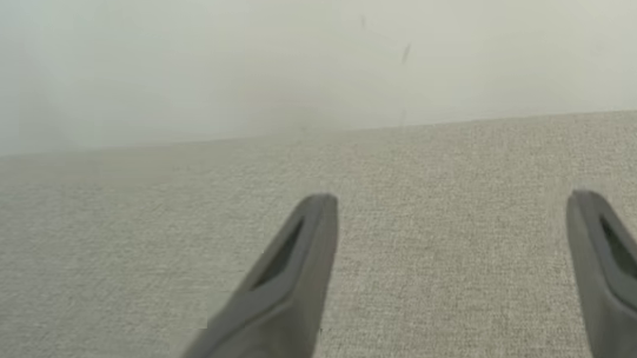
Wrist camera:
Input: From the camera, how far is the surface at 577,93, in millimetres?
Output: Close to 503 millimetres.
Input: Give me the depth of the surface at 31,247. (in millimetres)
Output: 356 millimetres from the camera.
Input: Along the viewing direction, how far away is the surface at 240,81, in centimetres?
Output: 61.6 centimetres.
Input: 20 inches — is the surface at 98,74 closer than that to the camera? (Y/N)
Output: N
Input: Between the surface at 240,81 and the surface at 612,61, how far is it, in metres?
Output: Roughly 0.362 metres.
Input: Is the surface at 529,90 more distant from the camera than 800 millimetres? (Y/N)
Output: N
